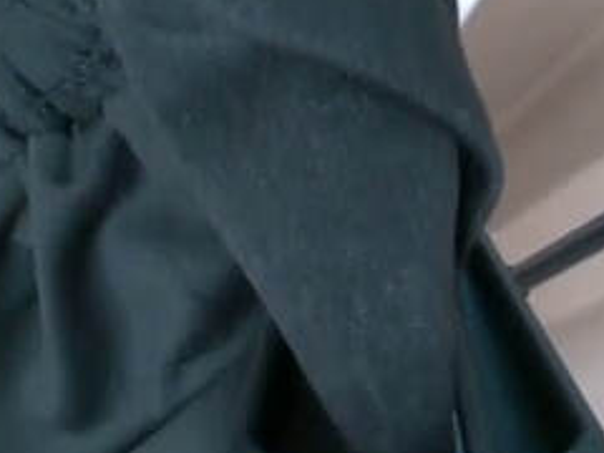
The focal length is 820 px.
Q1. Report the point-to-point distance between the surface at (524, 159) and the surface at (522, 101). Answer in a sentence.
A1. The estimated distance from the surface at (522, 101) to the surface at (524, 159) is 6.4 cm.

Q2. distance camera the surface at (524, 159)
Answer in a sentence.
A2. The surface at (524, 159) sits 77.3 cm from the camera.

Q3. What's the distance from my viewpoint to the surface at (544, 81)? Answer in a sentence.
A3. Along the camera's viewing axis, the surface at (544, 81) is 76.3 cm out.

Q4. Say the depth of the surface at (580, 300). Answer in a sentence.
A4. The z-distance from the camera to the surface at (580, 300) is 84.1 cm.

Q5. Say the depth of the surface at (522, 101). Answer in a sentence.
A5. From where the picture was taken, the surface at (522, 101) is about 79.8 cm away.

